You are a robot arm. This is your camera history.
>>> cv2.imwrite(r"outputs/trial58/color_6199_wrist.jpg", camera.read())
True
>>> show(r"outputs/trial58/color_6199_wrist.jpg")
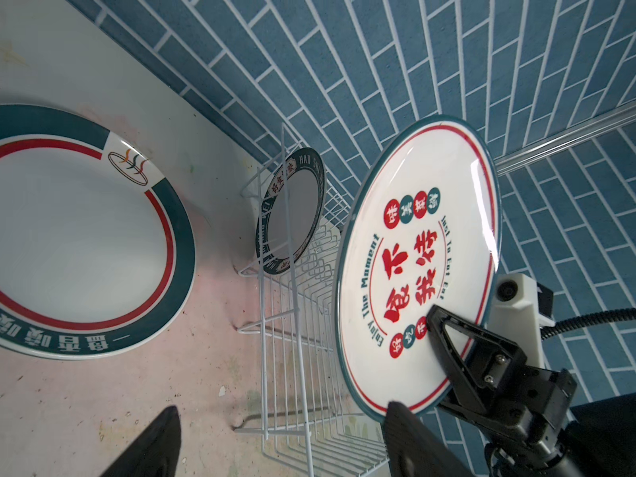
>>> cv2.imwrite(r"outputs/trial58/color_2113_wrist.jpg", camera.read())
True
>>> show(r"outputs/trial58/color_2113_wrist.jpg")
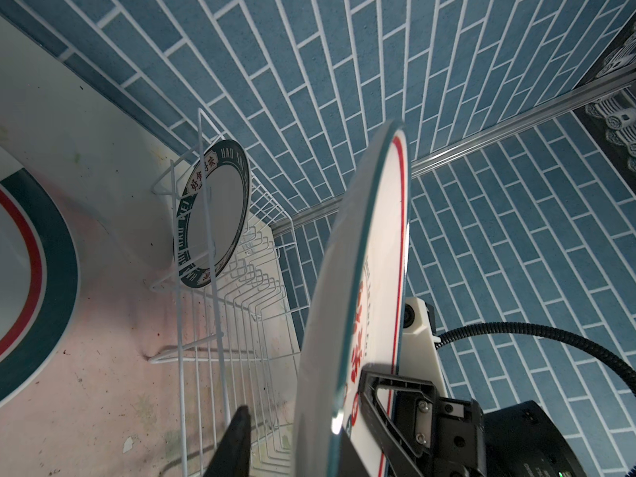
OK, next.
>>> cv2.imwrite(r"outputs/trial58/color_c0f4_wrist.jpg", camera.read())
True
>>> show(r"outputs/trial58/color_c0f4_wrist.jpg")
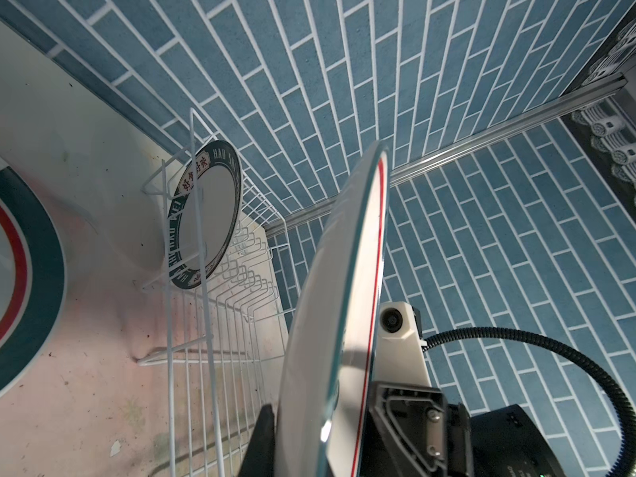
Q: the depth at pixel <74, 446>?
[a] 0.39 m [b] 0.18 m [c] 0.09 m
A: [b] 0.18 m
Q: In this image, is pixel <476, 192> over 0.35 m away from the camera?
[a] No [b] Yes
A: [b] Yes
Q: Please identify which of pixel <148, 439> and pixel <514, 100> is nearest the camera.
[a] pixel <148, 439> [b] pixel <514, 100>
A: [a] pixel <148, 439>
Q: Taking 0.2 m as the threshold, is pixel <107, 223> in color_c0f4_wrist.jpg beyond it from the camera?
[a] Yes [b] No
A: [a] Yes
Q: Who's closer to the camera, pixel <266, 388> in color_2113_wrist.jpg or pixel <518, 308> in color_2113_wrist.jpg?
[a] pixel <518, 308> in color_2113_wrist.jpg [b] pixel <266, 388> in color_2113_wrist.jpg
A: [b] pixel <266, 388> in color_2113_wrist.jpg
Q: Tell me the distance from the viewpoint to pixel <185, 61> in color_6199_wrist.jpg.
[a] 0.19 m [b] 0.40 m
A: [b] 0.40 m
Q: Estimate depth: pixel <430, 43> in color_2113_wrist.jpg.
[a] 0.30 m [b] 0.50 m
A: [b] 0.50 m
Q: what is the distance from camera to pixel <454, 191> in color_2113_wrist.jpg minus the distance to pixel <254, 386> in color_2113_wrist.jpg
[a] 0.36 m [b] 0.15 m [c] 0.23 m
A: [a] 0.36 m
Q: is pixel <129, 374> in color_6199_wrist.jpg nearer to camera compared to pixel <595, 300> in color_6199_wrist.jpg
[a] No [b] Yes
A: [b] Yes
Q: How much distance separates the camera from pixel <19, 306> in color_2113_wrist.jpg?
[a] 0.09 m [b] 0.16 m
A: [b] 0.16 m
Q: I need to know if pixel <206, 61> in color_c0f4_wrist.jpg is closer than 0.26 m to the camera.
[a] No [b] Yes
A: [a] No
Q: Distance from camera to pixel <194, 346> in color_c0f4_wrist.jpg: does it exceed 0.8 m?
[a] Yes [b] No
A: [b] No
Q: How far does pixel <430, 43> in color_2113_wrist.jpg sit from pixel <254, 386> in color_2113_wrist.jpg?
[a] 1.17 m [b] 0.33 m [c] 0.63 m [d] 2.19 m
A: [c] 0.63 m
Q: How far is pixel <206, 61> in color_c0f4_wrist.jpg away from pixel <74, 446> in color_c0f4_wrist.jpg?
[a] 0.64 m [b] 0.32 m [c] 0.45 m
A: [c] 0.45 m
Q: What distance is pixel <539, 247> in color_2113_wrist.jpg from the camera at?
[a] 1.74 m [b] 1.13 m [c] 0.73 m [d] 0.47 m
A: [c] 0.73 m
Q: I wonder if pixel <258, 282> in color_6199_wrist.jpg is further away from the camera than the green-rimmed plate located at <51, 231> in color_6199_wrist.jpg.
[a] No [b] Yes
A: [b] Yes
